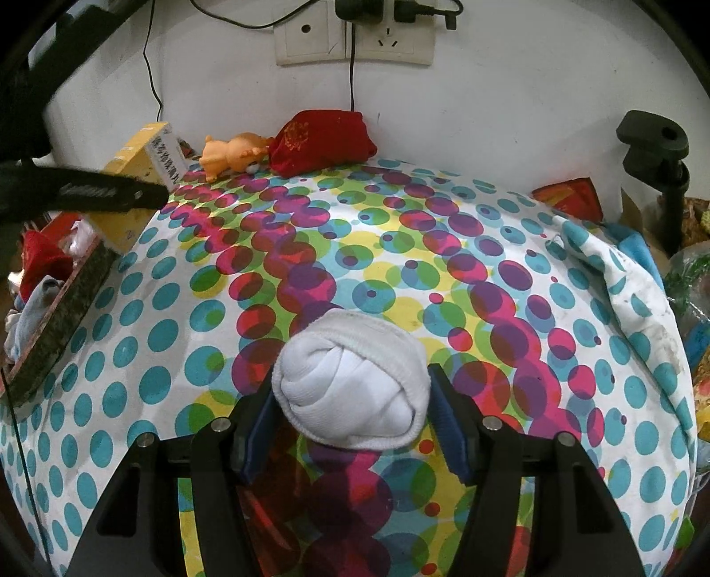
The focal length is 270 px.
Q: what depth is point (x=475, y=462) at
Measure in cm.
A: 6.1 cm
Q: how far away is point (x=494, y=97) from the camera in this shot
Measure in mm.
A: 179 mm
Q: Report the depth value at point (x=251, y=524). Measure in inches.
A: 3.1 in
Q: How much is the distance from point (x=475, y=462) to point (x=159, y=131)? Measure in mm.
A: 233 mm
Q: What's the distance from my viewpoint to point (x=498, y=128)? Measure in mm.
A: 201 mm
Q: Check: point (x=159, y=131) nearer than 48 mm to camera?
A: no
